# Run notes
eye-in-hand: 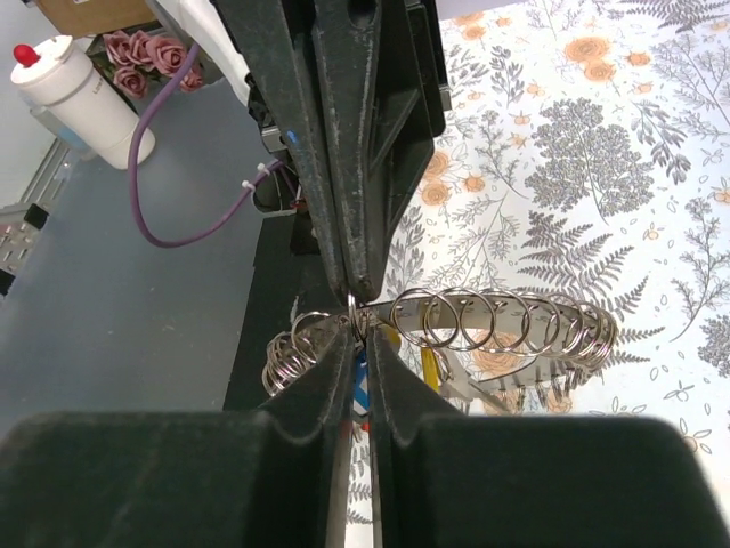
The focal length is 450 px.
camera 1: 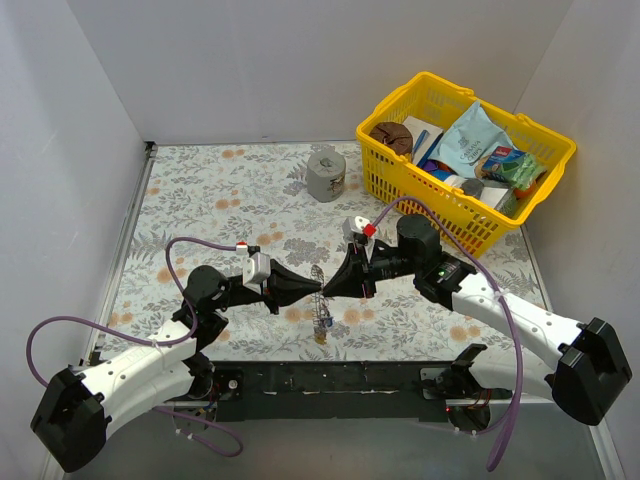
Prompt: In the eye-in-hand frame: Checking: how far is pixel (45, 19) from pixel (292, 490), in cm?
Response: 108.3 cm

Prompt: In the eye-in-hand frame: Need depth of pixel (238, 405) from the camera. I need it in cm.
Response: 39.8 cm

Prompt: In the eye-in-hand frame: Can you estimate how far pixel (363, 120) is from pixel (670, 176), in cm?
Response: 37.3 cm

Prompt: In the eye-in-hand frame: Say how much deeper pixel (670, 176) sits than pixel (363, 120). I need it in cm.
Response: 25.9 cm

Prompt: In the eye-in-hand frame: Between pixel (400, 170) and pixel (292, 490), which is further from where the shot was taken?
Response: pixel (400, 170)

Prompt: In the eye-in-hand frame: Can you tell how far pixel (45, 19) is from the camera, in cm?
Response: 81.6 cm

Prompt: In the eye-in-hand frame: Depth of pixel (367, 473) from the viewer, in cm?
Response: 33.8 cm

